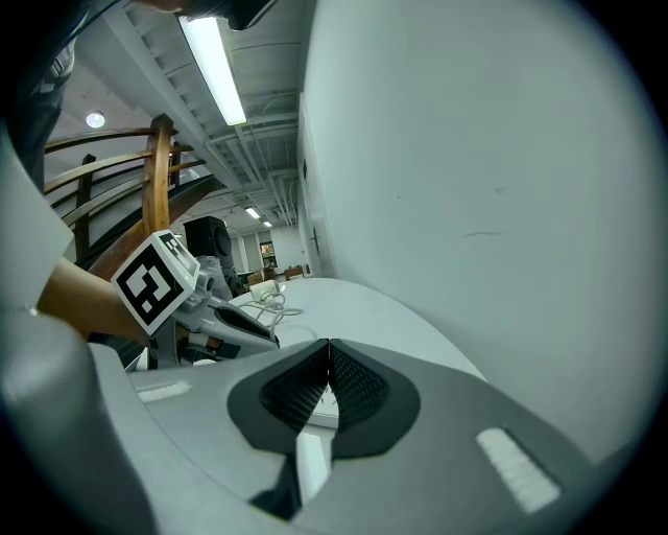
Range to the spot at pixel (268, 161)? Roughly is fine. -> 2.0 metres
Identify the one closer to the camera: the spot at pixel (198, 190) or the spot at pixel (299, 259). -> The spot at pixel (198, 190)
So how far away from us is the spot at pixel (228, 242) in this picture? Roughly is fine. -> 2.4 metres
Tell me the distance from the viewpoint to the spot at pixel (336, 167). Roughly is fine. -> 0.6 metres
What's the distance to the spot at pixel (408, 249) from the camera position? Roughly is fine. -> 0.3 metres
